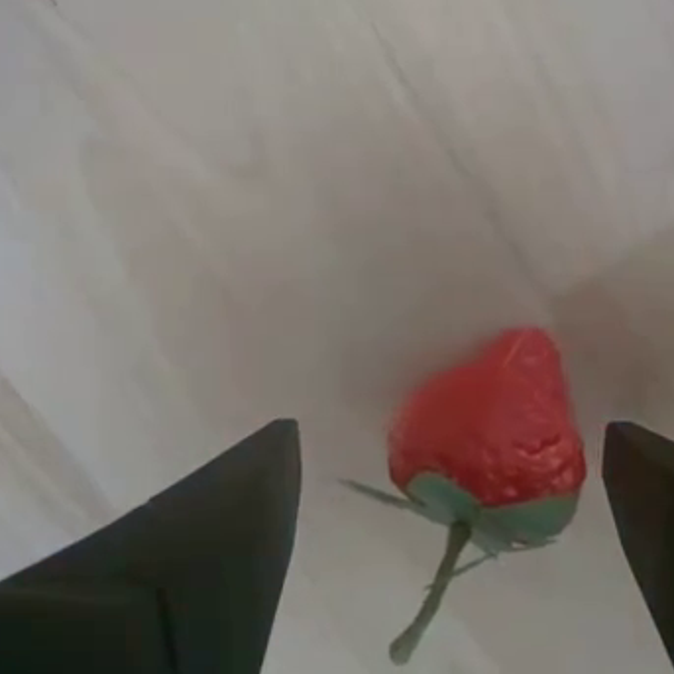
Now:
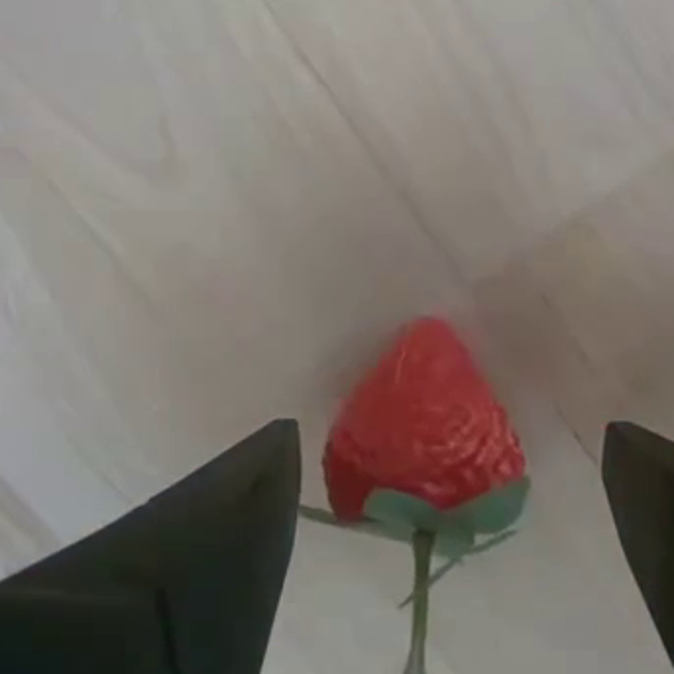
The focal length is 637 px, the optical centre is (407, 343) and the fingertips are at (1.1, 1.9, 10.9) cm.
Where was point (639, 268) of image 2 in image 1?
out of view
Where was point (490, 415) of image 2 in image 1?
[561, 423]
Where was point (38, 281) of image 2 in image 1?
[122, 275]
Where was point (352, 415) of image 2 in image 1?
[423, 416]
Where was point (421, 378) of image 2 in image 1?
[503, 384]
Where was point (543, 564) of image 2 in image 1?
[587, 564]
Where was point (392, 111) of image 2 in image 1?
[478, 121]
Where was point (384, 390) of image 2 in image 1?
[457, 392]
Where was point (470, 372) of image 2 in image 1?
[551, 381]
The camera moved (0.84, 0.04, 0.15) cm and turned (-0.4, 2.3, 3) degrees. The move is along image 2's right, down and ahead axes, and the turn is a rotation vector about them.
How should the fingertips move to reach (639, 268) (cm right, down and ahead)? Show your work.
Match in image 1: out of view, so can't triangulate
Depth ≈ 10.9 cm
Right of the camera = (x - centre x) · depth / focal length = (639 - 407) · 10.9 / 637 = 4.0 cm
Down from the camera = (y - centre y) · depth / focal length = (268 - 343) · 10.9 / 637 = -1.3 cm
Offset = (right, down, depth) - fingertips = (4.0, -1.3, 10.9) - (1.1, 1.9, 10.9) = (2.9, -3.2, 0.0) cm
Would closing now pinch that exact spot? no
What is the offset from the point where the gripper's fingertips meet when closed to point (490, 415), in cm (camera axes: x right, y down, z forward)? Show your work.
Match in image 1: (561, 423)
Lens distortion: small
Without the rotation = (561, 423) rotated by (0.4, -2.3, -3) degrees = (538, 410)
Shift in x = 538 - 490 = 48 px
Pixels from centre = 538 - 407 = 131 px
Depth = (focal length · move right - pixels from centre · move ahead) / shift = (637 · 0.84 - 131 · 0.15) / 48 = (535.08 - 19.65) / 48 = 515.43 / 48 = 10.7 cm
Right of the camera = (x - centre x) · depth / focal length = (490 - 407) · 10.7 / 637 = 1.4 cm
Down from the camera = (y - centre y) · depth / focal length = (415 - 343) · 10.7 / 637 = 1.2 cm
Offset = (right, down, depth) - fingertips = (1.4, 1.2, 10.7) - (1.1, 1.9, 10.9) = (0.3, -0.7, -0.2) cm
Would closing now pinch that exact spot? yes
